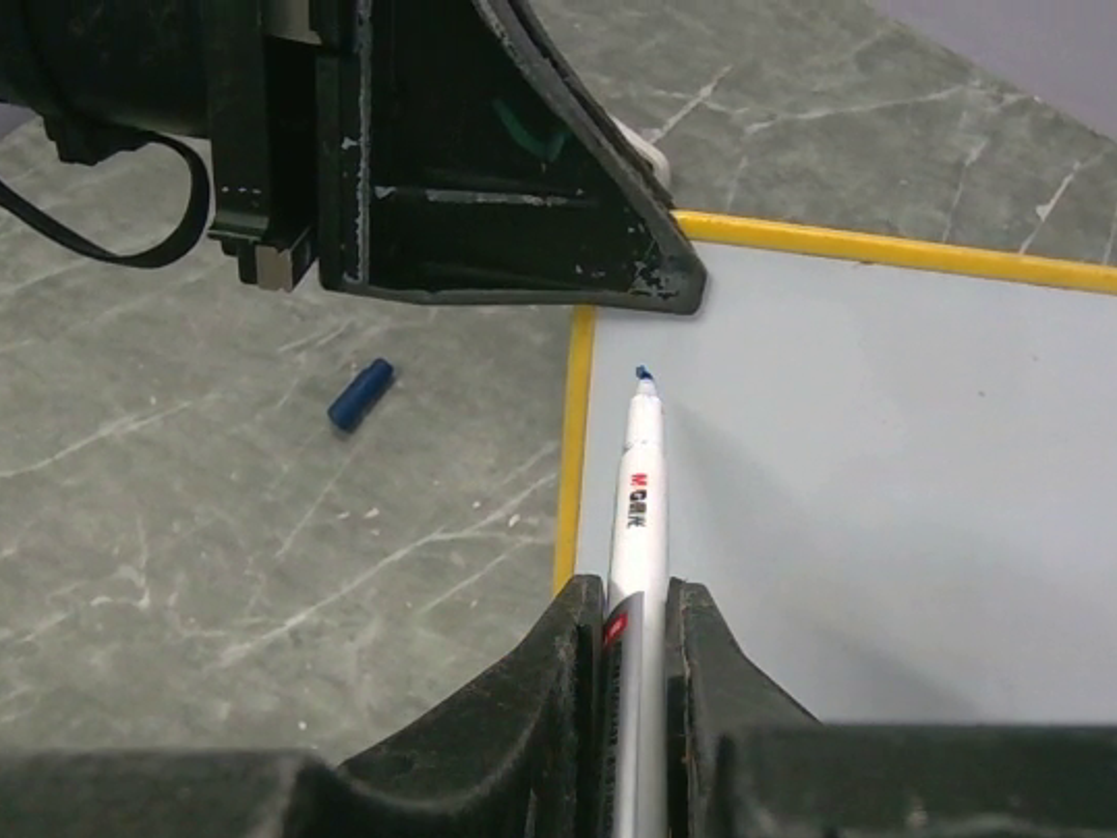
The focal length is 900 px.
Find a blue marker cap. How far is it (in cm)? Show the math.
Location: (353, 405)
Edges: (334, 426), (390, 364)
Size in pixels = √((390 − 334)² + (426 − 364)²) = 84 px
Real size ≈ 4.2 cm
Distance from the camera = focal length × real size / size in pixels = 900 × 4.2 / 84 = 45.0 cm
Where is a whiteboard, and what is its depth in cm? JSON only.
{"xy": [1060, 507], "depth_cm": 26.1}
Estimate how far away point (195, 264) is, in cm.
48.1
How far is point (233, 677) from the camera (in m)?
0.397
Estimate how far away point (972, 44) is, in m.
0.614
